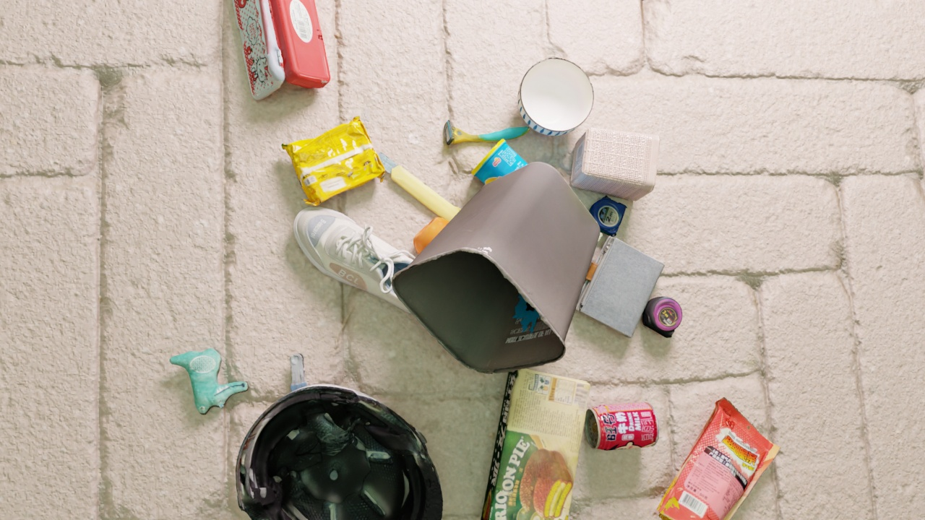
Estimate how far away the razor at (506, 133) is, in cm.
103.0
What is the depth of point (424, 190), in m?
0.999
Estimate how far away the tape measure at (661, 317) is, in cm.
103.4
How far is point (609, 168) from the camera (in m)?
0.980
